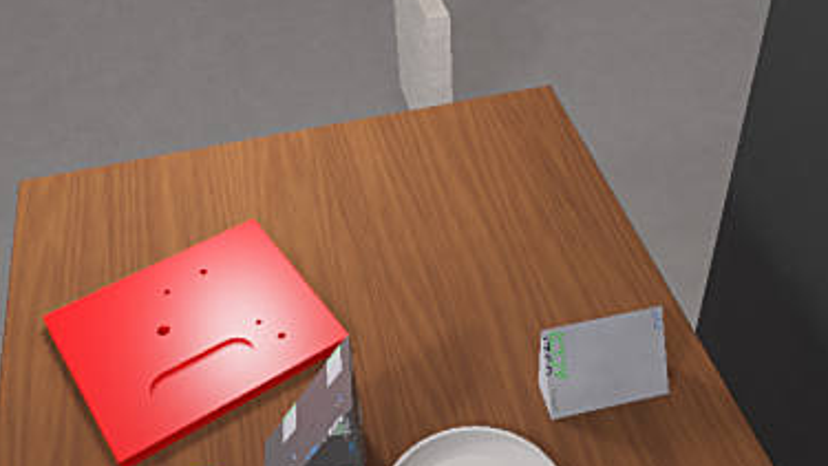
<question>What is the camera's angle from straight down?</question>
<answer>~45 degrees.</answer>
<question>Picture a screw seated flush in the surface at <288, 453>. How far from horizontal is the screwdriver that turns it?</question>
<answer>~32 degrees.</answer>
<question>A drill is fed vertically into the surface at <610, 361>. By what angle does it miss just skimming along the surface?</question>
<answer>~28 degrees.</answer>
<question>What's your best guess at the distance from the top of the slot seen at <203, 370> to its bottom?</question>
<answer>~5 millimetres.</answer>
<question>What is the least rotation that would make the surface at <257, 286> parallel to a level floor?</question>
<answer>~0 degrees.</answer>
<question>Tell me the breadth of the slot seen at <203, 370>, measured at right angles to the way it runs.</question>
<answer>~36 millimetres.</answer>
